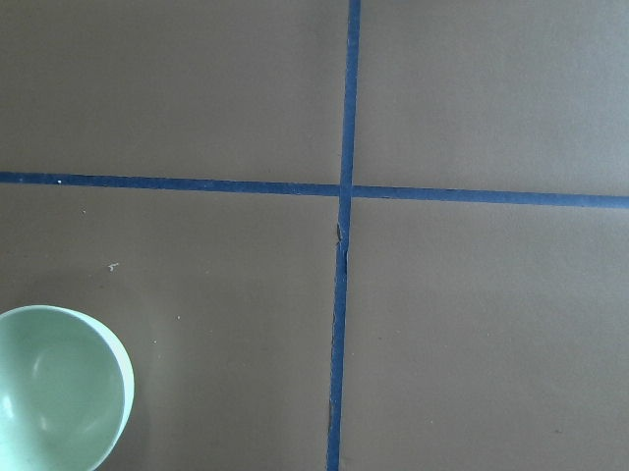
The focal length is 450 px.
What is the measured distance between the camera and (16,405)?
0.38 m

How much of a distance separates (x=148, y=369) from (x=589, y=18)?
0.49 metres

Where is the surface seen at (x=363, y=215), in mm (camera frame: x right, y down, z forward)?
(41, -16, 392)

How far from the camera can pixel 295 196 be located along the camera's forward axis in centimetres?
39.4

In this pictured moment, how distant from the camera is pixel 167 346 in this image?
39.2 cm

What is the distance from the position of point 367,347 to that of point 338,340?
0.03 meters

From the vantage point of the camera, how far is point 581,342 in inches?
14.99

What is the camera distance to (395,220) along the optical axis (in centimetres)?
39.0

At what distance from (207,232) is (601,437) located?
1.228 feet

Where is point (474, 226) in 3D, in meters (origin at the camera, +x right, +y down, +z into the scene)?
(0.135, -0.007, 0.388)

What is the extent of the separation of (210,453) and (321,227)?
8.48 inches

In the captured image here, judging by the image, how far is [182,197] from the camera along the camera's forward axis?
39.8 centimetres

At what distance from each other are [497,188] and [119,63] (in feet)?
1.15

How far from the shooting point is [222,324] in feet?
1.28

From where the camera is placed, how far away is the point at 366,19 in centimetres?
39.9

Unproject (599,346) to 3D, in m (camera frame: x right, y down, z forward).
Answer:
(0.238, 0.095, 0.380)

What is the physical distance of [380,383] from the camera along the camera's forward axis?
385 millimetres

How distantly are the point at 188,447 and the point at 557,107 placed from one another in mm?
431
